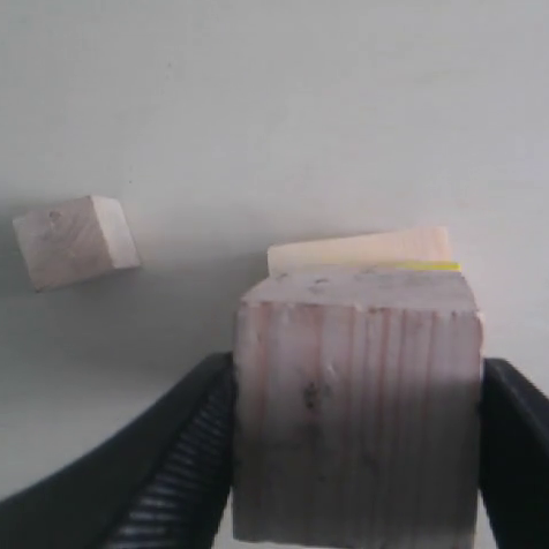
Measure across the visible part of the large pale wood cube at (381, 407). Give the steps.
Physical span ≈ 4.4 cm
Opposite edges: (236, 404), (476, 410)
Span in the image = √((476 - 236)² + (410 - 404)²) = 240 px
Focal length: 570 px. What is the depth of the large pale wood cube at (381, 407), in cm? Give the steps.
Depth = focal length · physical span / span in the image = 570 · 4.4 / 240 = 10.4 cm
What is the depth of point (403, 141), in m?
0.321
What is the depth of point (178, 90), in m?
0.312
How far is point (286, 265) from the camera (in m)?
0.236
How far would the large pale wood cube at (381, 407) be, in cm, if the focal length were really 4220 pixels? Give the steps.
Depth = focal length · physical span / span in the image = 4220 · 4.4 / 240 = 77.4 cm
